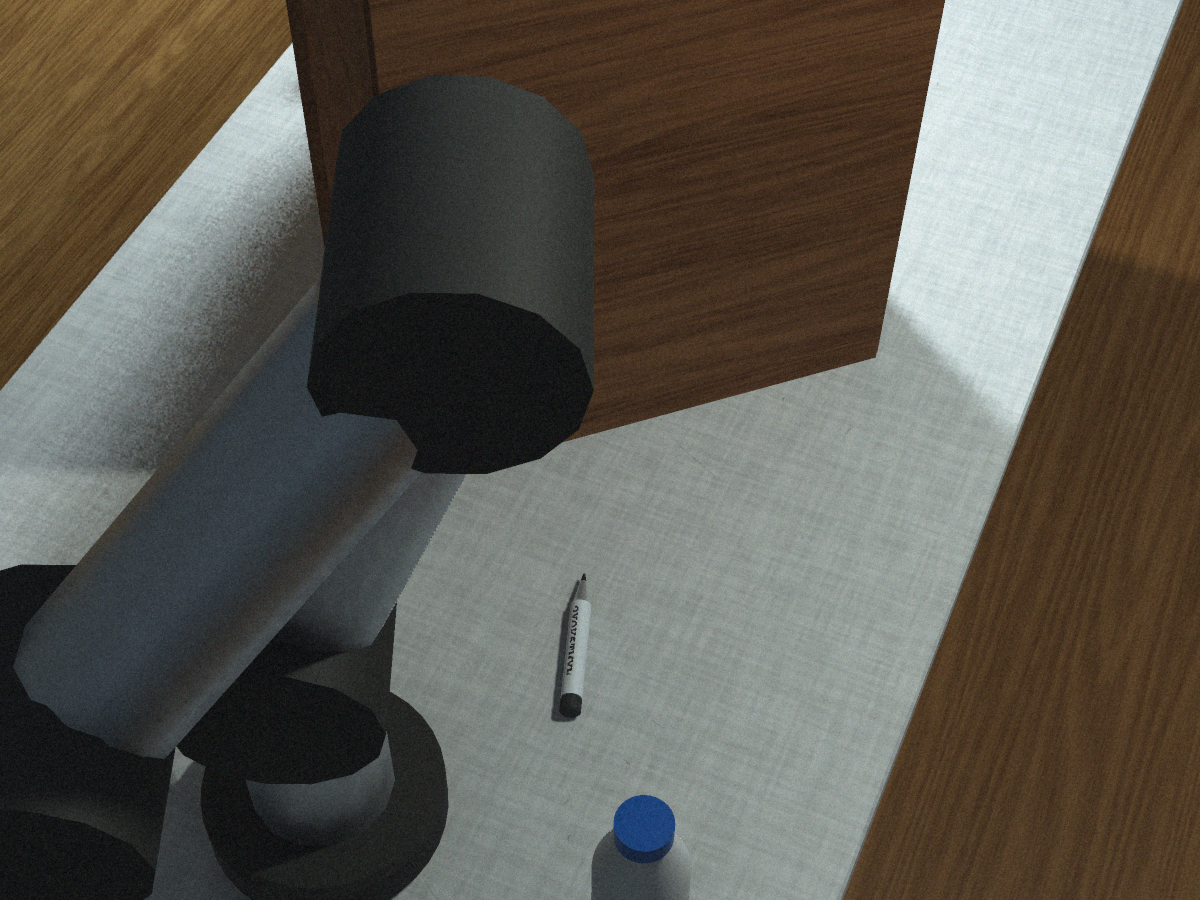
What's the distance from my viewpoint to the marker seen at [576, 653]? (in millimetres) 1114
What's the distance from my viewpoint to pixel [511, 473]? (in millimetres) 1215
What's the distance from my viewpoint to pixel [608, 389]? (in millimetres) 1205
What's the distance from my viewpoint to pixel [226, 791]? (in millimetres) 1030
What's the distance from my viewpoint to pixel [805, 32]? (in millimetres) 1020
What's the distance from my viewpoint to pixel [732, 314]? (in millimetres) 1190
